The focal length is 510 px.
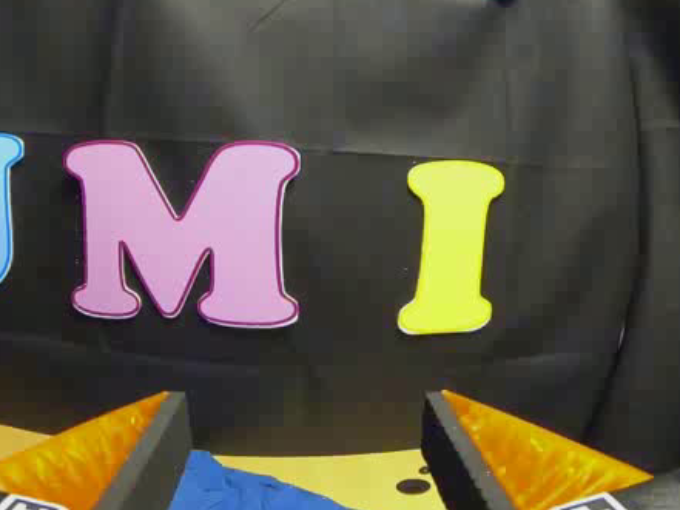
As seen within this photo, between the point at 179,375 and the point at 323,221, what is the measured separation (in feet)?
1.248

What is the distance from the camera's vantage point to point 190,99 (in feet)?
2.253

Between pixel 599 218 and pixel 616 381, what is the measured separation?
1.249 feet

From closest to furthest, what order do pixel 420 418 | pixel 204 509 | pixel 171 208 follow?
pixel 204 509
pixel 171 208
pixel 420 418

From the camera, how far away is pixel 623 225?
847 millimetres

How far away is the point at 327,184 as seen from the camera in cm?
74.1

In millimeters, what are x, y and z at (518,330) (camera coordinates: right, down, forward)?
(319, 161, 839)

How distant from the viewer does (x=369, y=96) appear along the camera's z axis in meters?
0.734

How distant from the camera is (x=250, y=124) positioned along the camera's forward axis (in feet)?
2.322

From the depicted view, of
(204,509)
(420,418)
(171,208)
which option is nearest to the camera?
(204,509)

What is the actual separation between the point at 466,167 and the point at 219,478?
0.688 meters

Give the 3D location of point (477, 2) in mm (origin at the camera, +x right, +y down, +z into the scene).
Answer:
(258, -493, 746)

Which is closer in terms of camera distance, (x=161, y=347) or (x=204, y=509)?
(x=204, y=509)

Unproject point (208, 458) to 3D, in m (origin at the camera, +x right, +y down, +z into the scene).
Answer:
(-0.211, 0.406, 0.767)

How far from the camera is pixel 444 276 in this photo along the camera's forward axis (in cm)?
79.4

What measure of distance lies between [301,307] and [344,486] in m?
0.340

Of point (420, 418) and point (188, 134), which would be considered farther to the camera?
point (420, 418)

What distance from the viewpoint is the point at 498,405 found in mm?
865

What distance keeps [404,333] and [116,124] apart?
0.600 m

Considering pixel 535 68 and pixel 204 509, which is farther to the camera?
pixel 535 68

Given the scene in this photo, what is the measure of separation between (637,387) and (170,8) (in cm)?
114.5

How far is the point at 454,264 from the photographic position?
2.601 feet

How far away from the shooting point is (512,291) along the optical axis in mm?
824
